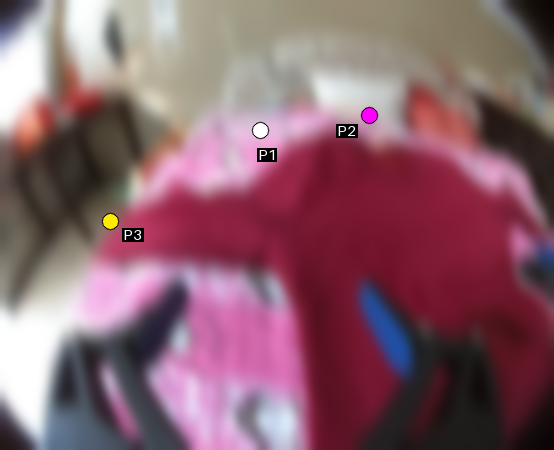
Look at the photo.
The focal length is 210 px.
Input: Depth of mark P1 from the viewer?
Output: about 39.0 cm
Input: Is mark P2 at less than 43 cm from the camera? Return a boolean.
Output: false
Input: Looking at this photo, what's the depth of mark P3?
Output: about 122.9 cm
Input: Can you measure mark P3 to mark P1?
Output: about 145.0 cm
